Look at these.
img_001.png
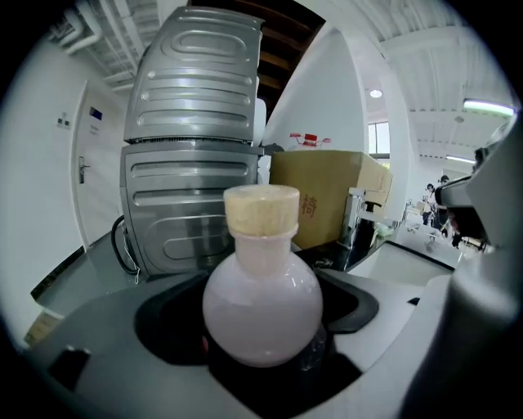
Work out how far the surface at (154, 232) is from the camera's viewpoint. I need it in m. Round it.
approximately 0.36 meters

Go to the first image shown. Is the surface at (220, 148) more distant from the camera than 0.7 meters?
no

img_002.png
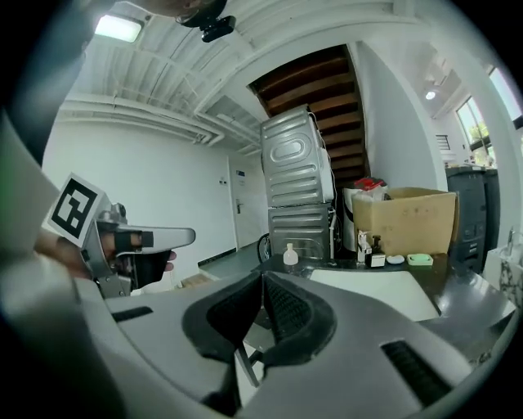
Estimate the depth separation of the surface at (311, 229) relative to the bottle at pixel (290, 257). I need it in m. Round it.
approximately 0.28 meters

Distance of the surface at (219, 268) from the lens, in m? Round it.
approximately 1.83 meters

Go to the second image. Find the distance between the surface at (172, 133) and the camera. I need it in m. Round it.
approximately 1.63 meters

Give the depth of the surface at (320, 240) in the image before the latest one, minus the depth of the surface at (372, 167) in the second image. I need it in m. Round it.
-1.23 meters

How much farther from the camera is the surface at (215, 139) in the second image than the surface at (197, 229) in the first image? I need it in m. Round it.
1.60 meters

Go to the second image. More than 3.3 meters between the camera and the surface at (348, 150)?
no

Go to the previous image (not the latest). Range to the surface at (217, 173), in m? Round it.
approximately 0.41 meters

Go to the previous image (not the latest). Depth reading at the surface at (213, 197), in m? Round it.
approximately 0.42 meters

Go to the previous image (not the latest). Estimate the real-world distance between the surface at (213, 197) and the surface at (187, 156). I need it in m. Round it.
approximately 0.17 meters

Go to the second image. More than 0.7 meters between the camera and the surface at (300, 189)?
yes

